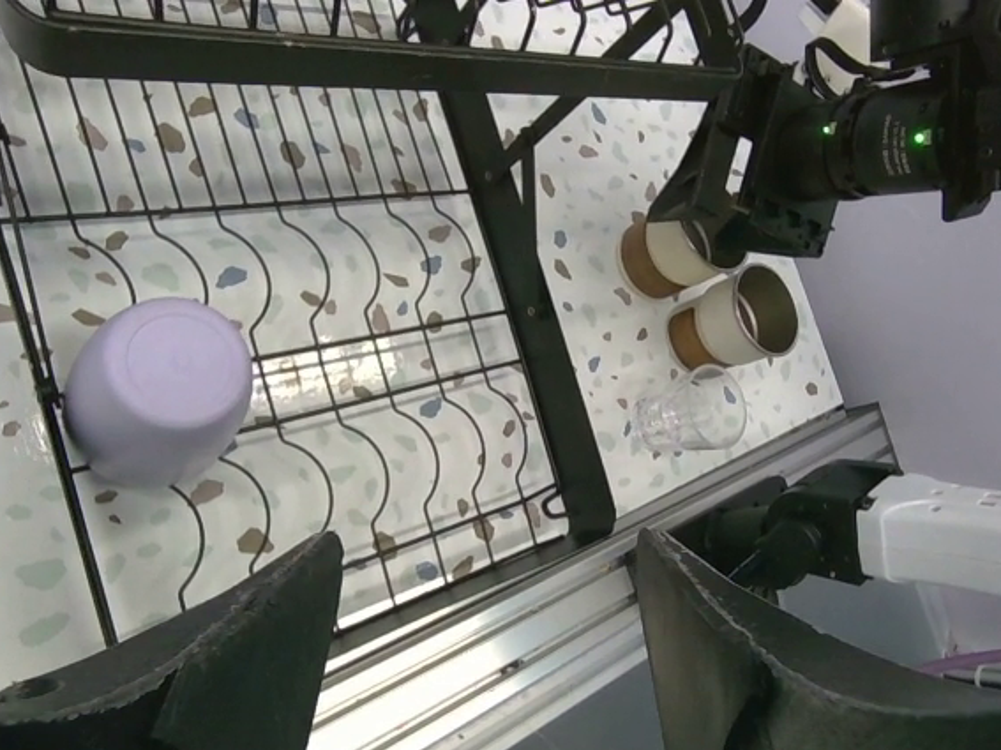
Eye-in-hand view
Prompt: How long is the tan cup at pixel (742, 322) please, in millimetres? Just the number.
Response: 106

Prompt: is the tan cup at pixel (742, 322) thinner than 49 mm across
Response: No

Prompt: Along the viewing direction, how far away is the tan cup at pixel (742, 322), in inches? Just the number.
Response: 20.7

